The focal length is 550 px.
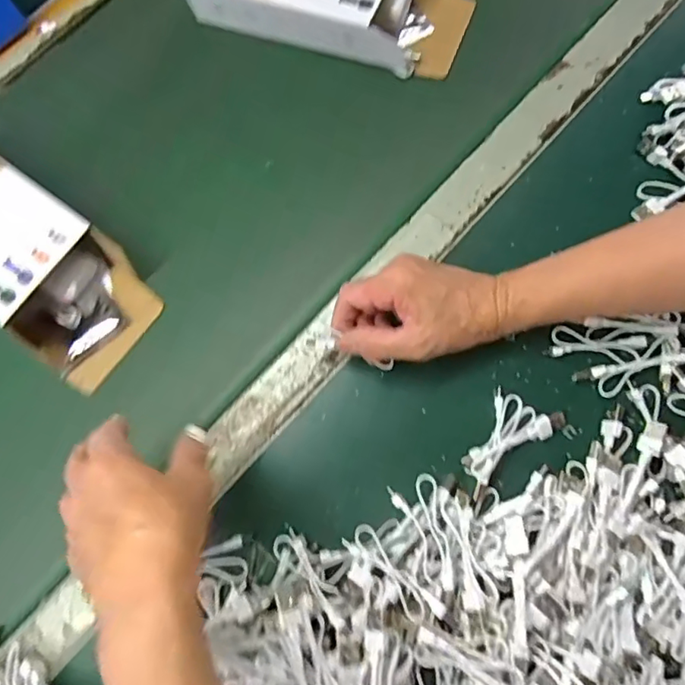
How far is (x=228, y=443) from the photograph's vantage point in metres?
0.425

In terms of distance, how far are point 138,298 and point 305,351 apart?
0.487 feet

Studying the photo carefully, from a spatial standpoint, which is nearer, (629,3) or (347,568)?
(347,568)

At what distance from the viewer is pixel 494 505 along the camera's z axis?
1.246 feet

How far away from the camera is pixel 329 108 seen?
0.552m

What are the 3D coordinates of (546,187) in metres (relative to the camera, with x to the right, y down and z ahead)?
(0.164, -0.126, 0.434)

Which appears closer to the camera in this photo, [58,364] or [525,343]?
[525,343]

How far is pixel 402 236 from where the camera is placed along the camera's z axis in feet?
1.474

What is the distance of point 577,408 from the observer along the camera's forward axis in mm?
394

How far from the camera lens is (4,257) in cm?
43.3

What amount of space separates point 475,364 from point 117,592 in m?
0.270

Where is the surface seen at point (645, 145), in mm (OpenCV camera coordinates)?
(242, -157, 425)

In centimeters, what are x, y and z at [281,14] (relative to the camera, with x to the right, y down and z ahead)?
(-5.3, -28.8, 47.2)

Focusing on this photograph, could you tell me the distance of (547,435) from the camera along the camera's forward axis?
386 millimetres

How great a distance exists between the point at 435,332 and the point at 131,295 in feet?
0.839

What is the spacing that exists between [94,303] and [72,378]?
0.068 metres

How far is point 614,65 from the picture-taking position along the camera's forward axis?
45.8 cm

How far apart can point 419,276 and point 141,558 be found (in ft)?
0.753

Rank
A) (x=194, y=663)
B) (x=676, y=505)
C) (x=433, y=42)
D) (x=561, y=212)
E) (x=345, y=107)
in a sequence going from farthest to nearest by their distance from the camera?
(x=345, y=107) > (x=433, y=42) > (x=561, y=212) > (x=676, y=505) > (x=194, y=663)

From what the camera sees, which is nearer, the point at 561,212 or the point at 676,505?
the point at 676,505

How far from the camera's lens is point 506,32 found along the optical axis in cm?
62.9

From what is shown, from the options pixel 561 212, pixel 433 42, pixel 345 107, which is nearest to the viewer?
pixel 561 212

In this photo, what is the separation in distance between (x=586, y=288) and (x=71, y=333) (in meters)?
0.401
